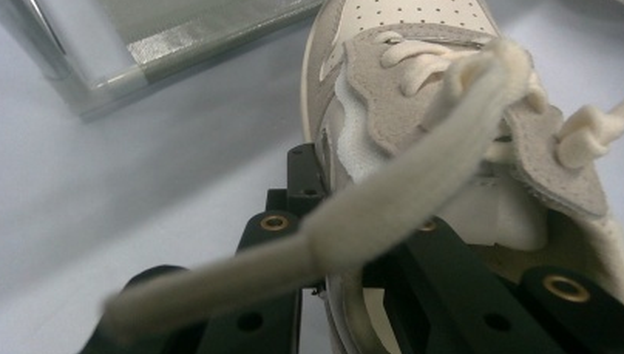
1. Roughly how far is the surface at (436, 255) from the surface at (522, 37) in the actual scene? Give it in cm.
Somewhere around 22.8 centimetres.
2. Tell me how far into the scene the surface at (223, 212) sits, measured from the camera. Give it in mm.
I'd say 156 millimetres.
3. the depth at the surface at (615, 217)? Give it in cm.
Depth: 19.8 centimetres.
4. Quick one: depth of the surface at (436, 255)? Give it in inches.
Approximately 2.6 inches.
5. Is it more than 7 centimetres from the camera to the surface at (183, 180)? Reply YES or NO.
YES.
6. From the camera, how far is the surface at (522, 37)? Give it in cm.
Estimated at 22.8 centimetres.
